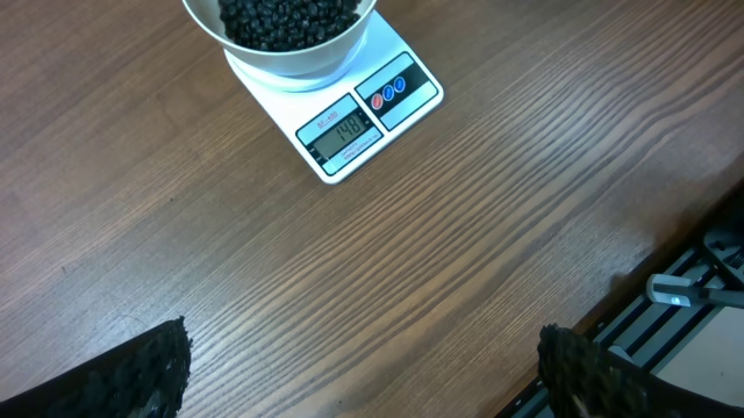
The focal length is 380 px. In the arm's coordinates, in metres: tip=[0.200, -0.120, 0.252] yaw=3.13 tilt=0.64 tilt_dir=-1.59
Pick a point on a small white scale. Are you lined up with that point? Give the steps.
Small white scale: at (384, 105)
Going straight down, the gripper lands at: (370, 296)
Gap right in the image ≈ 0.013 m
Gap up in the image ≈ 0.183 m
Image right, in the arm's axes = (cos(yaw), sin(yaw)) = (cos(3.13), sin(3.13)) = (-1.000, 0.012)
Image up, in the arm's axes = (-sin(yaw), cos(yaw)) = (-0.012, -1.000)
Move = gap right * image right + gap up * image up = 0.013 * (-1.000, 0.012) + 0.183 * (-0.012, -1.000) = (-0.015, -0.183) m
Goal = tip + move = (0.200, -0.120) + (-0.015, -0.183) = (0.185, -0.303) m
Length of the move = sqrt((-0.015)^2 + (-0.183)^2) = 0.184 m
Lined up (within 0.02 m)? 0.184 >= 0.02, so no
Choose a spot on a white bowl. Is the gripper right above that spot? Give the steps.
White bowl: at (314, 58)
Going straight down, the gripper lands at: (370, 296)
Gap right in the image ≈ -0.046 m
Gap up in the image ≈ 0.190 m
Image right, in the arm's axes = (cos(yaw), sin(yaw)) = (cos(3.13), sin(3.13)) = (-1.000, 0.012)
Image up, in the arm's axes = (-sin(yaw), cos(yaw)) = (-0.012, -1.000)
Move = gap right * image right + gap up * image up = -0.046 * (-1.000, 0.012) + 0.190 * (-0.012, -1.000) = (0.044, -0.191) m
Goal = tip + move = (0.200, -0.120) + (0.044, -0.191) = (0.244, -0.311) m
Length of the move = sqrt(0.044^2 + (-0.191)^2) = 0.196 m
Lined up (within 0.02 m)? 0.196 >= 0.02, so no
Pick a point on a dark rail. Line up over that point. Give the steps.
Dark rail: at (667, 330)
Going straight down, the gripper lands at: (370, 296)
Gap right in the image ≈ 0.282 m
Gap up in the image ≈ -0.031 m
Image right, in the arm's axes = (cos(yaw), sin(yaw)) = (cos(3.13), sin(3.13)) = (-1.000, 0.012)
Image up, in the arm's axes = (-sin(yaw), cos(yaw)) = (-0.012, -1.000)
Move = gap right * image right + gap up * image up = 0.282 * (-1.000, 0.012) + (-0.031) * (-0.012, -1.000) = (-0.282, 0.034) m
Goal = tip + move = (0.200, -0.120) + (-0.282, 0.034) = (-0.082, -0.086) m
Length of the move = sqrt((-0.282)^2 + 0.034^2) = 0.284 m
Already lined up (within 0.02 m)? 0.284 >= 0.02, so no
